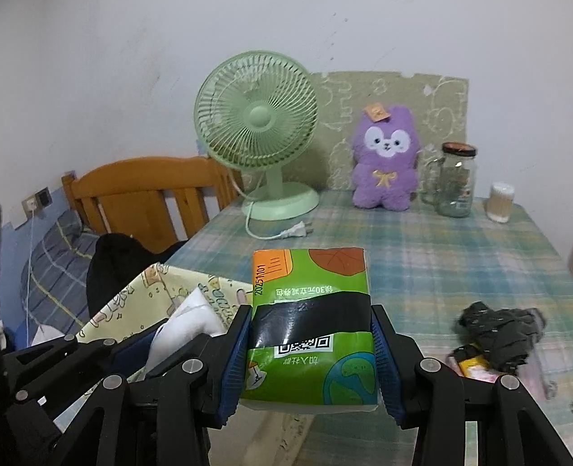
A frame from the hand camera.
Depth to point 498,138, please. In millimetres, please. Around 465 mm.
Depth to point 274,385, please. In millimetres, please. Around 88 mm.
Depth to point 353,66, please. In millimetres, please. Around 509 mm.
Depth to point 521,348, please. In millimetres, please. Around 161 mm.
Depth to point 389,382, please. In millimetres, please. Around 75 mm.
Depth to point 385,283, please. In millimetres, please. Around 348 mm.
